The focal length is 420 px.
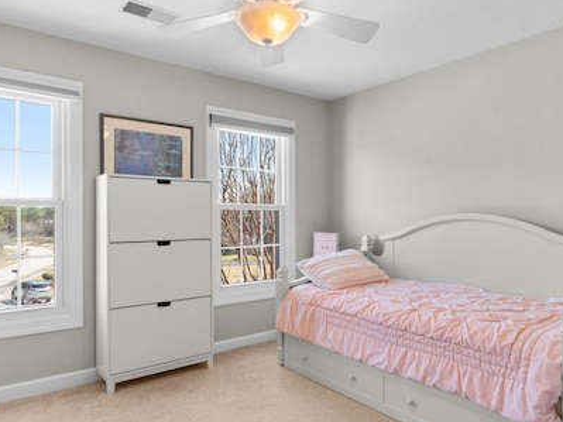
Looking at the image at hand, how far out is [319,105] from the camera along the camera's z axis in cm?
438

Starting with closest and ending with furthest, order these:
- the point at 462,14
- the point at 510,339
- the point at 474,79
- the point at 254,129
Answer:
the point at 510,339
the point at 462,14
the point at 474,79
the point at 254,129

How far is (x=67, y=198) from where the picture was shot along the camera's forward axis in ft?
9.87

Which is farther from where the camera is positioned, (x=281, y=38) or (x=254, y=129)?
(x=254, y=129)

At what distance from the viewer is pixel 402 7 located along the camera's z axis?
8.10 feet

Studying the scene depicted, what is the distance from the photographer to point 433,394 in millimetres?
2152

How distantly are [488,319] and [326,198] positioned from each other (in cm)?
244

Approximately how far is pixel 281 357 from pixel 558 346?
2.00 metres

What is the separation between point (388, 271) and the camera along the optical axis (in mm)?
3676

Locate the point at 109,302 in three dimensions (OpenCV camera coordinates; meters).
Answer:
(-1.13, 0.60, 2.84)

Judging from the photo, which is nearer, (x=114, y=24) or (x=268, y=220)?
(x=114, y=24)

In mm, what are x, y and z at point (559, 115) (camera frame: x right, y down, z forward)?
(1814, -625, 2700)

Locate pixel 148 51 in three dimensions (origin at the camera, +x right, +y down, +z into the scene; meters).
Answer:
(-0.97, -1.18, 3.21)

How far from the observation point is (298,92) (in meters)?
4.15

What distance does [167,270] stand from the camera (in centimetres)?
306

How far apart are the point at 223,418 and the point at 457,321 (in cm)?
142

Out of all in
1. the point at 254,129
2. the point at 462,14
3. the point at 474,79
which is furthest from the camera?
the point at 254,129

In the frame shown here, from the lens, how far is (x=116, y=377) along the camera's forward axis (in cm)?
284

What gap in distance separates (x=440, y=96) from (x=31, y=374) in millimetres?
3590

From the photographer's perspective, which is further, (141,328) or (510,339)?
(141,328)

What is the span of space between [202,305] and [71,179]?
128 cm

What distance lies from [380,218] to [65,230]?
257 cm

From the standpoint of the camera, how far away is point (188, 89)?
3.53 m
